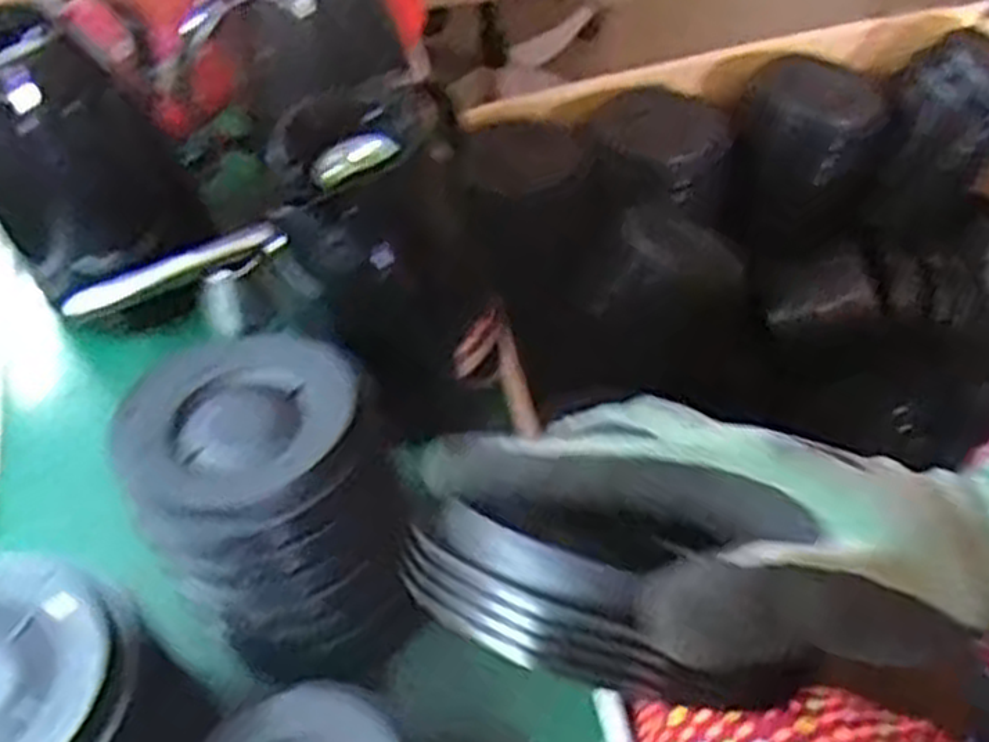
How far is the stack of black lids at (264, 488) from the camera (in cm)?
53.8
